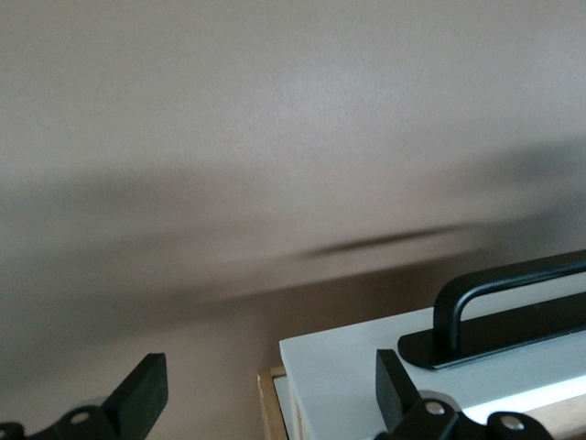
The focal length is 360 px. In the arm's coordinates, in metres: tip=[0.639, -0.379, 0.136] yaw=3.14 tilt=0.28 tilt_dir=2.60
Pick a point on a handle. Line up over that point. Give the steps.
Handle: at (450, 316)
Where the gripper would land: (243, 261)
Error right in the image ≈ 0.089 m
Error up in the image ≈ 0.011 m (measured parallel to the ground, though from here the point appears below the landing spot)
Image right, in the arm's axes = (cos(yaw), sin(yaw)) = (cos(3.14), sin(3.14)) = (-1.000, 0.002)
Image up, in the arm's axes = (-sin(yaw), cos(yaw)) = (-0.002, -1.000)
Move = error right × image right + error up × image up = 0.089 × (-1.000, 0.002) + 0.011 × (-0.002, -1.000) = (-0.089, -0.011) m
Target = tip + move = (0.639, -0.379) + (-0.089, -0.011) = (0.550, -0.390) m
Distance to move = √((-0.089)² + (-0.011)²) = 0.090 m
Lined up already (within 0.02 m)? 0.090 ≥ 0.02, so no
